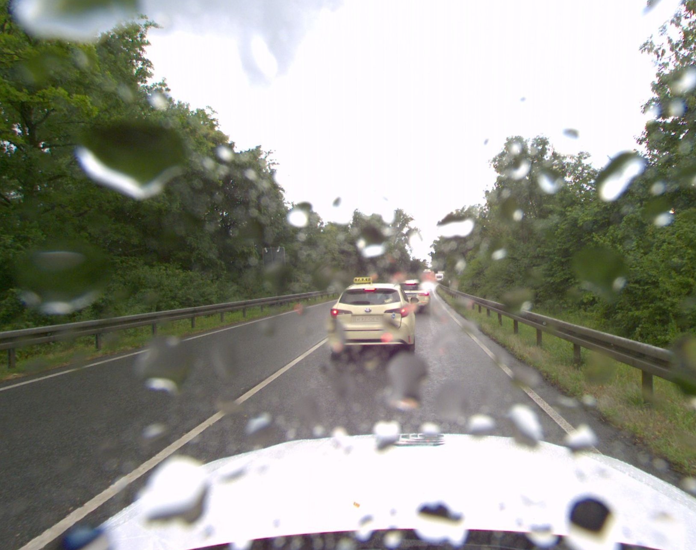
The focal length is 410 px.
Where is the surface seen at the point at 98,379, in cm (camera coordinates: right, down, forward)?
(-389, 165, 720)

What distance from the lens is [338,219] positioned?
72047 millimetres

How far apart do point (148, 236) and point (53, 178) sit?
751 centimetres

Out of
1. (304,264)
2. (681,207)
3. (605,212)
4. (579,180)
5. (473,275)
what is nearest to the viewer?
(681,207)

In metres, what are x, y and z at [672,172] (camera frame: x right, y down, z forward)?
(9.87, -3.09, 11.38)

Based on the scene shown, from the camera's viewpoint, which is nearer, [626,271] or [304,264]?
[626,271]

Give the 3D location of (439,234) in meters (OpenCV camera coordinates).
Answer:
(13.79, -5.94, 60.20)

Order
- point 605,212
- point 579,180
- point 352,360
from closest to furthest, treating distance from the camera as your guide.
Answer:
point 352,360, point 605,212, point 579,180

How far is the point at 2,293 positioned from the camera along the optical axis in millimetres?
11274

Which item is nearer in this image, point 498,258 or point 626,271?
point 626,271

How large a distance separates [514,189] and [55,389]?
18667 mm

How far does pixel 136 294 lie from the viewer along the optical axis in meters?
16.2

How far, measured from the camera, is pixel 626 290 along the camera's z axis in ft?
34.7

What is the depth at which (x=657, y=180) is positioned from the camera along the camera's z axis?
1182 centimetres

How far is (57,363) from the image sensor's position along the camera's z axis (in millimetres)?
8855

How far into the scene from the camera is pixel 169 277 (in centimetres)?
1929

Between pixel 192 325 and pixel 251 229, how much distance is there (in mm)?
14920

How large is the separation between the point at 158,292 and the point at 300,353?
1015 cm

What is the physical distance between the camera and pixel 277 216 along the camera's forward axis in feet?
86.9

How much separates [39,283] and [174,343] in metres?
3.32

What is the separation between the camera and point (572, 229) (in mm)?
14118

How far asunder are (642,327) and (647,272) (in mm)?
1335

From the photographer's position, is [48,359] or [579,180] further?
[579,180]
